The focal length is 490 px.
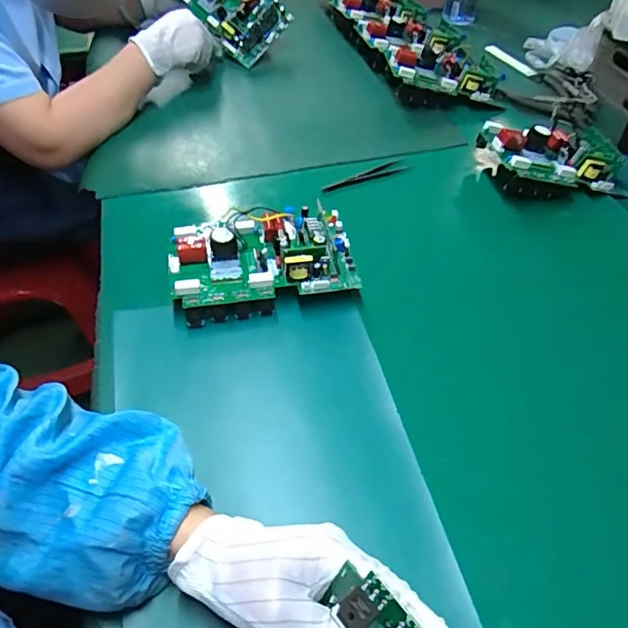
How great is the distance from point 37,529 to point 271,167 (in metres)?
0.469

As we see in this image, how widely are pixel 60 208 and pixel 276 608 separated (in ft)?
2.240

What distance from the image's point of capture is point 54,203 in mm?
734

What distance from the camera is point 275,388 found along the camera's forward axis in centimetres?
43.8

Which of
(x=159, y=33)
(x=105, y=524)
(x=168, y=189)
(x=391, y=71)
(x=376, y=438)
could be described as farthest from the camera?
(x=391, y=71)

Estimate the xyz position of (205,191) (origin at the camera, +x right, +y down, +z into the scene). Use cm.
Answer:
(-13.5, -15.3, 61.1)

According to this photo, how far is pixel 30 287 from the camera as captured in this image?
0.939m

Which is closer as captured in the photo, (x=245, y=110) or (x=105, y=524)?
(x=105, y=524)

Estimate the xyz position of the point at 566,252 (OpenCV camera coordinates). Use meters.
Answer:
(0.317, -0.077, 0.616)

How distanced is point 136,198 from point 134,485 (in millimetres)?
391

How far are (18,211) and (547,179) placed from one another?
2.379 feet

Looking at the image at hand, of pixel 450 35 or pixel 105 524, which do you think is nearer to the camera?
pixel 105 524

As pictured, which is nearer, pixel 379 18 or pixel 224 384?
pixel 224 384

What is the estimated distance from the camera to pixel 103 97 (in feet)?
2.256

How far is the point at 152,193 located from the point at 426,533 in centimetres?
47.4

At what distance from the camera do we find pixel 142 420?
0.342 m

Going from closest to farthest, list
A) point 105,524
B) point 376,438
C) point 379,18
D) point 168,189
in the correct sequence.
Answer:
point 105,524, point 376,438, point 168,189, point 379,18

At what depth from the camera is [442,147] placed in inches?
26.19

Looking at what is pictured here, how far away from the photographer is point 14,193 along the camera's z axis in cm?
71.4

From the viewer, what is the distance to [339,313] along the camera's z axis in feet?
1.564

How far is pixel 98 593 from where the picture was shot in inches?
11.26

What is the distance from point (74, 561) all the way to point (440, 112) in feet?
2.318

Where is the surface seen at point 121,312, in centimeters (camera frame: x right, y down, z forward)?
(-18.2, -0.1, 46.5)
